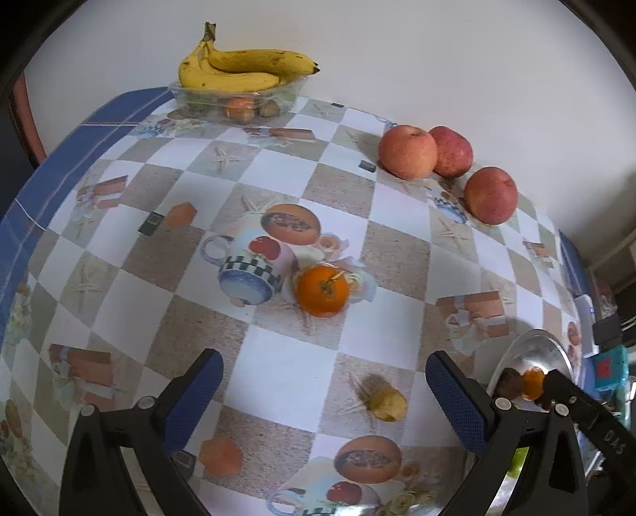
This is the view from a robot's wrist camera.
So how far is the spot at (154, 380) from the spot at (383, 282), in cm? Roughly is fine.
That's roughly 20 cm.
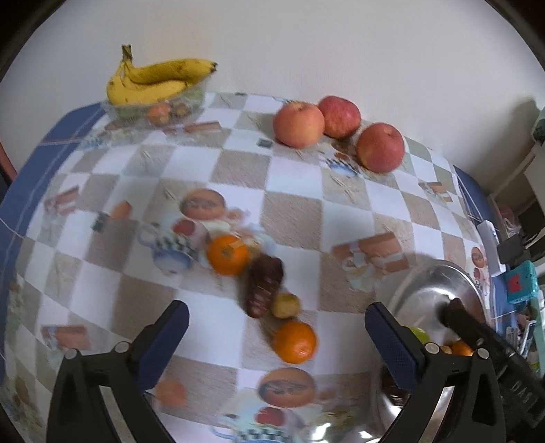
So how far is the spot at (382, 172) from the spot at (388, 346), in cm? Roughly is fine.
That's roughly 27 cm.
